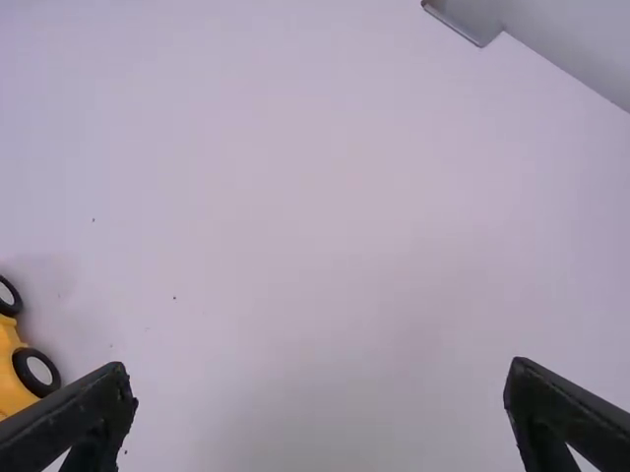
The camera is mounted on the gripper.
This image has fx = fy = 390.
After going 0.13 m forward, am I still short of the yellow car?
nope
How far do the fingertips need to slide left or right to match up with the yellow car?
left: 0.132 m
